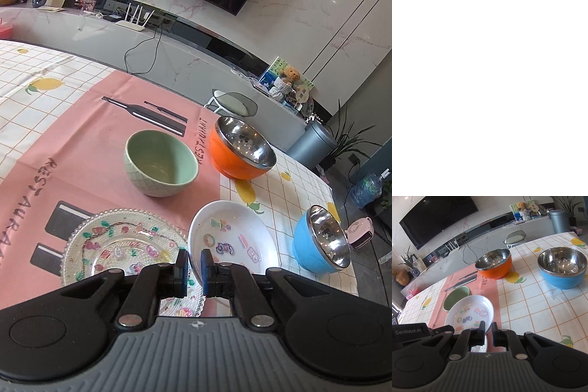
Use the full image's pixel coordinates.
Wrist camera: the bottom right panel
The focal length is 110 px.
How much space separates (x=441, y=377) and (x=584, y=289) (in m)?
0.305

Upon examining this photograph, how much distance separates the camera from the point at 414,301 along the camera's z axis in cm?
63.3

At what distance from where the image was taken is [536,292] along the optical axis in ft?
0.882

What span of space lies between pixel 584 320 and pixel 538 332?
0.101 meters

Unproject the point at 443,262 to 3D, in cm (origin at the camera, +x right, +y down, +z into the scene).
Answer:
(-69.7, -49.0, 157.0)

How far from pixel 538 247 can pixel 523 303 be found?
29.8 centimetres

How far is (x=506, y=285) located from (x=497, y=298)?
0.169 feet

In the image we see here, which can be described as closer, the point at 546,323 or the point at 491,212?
the point at 546,323

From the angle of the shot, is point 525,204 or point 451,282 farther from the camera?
point 525,204

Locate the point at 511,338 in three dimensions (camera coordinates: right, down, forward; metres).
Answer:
(0.016, 0.033, 0.078)

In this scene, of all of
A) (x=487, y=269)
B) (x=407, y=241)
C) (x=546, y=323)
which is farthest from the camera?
(x=407, y=241)

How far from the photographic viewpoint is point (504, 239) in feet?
4.471

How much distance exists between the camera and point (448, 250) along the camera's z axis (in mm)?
1634

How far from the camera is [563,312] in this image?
0.649 feet

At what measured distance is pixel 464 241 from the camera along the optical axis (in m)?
1.569

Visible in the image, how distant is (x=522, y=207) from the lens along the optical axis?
1.161 meters

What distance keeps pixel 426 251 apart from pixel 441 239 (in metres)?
0.382

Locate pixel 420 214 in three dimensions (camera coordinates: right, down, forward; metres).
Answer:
(-1.026, -1.192, 1.134)

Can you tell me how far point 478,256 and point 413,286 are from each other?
1.392 m

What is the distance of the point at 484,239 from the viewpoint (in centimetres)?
136.9

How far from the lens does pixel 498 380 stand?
38 millimetres

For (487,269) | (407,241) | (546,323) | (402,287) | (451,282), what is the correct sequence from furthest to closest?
1. (402,287)
2. (407,241)
3. (451,282)
4. (487,269)
5. (546,323)

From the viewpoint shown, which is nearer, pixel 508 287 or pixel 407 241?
pixel 508 287
